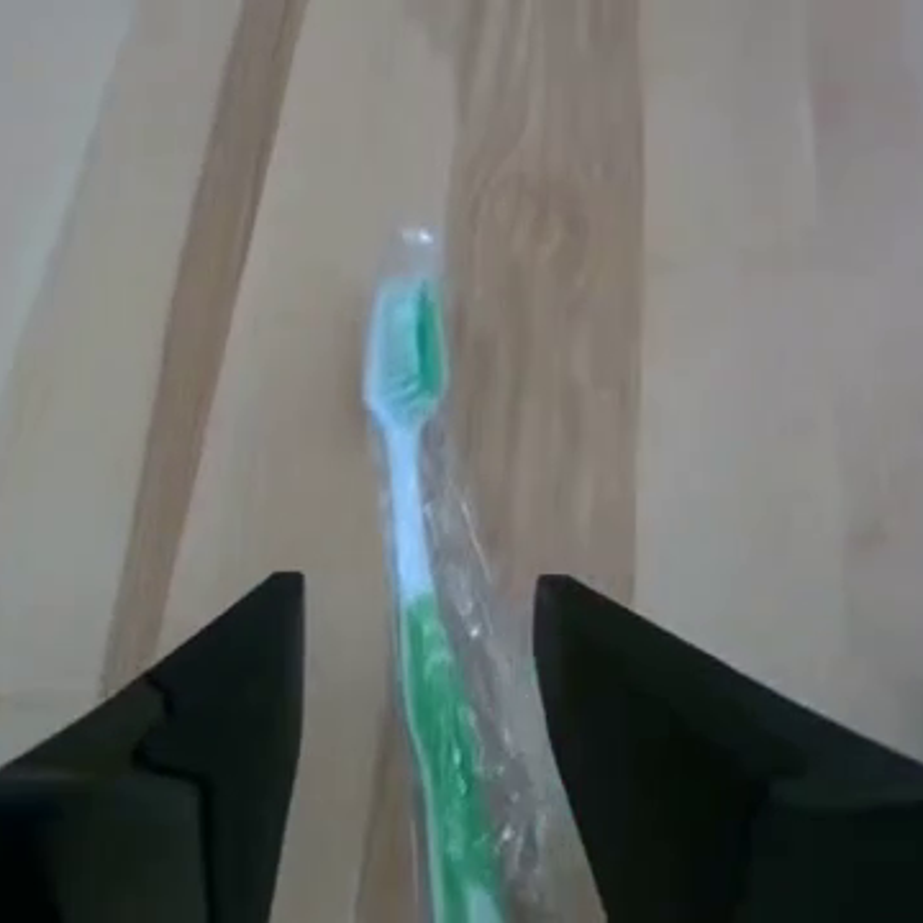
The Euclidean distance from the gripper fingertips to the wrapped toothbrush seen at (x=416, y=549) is 5 centimeters.
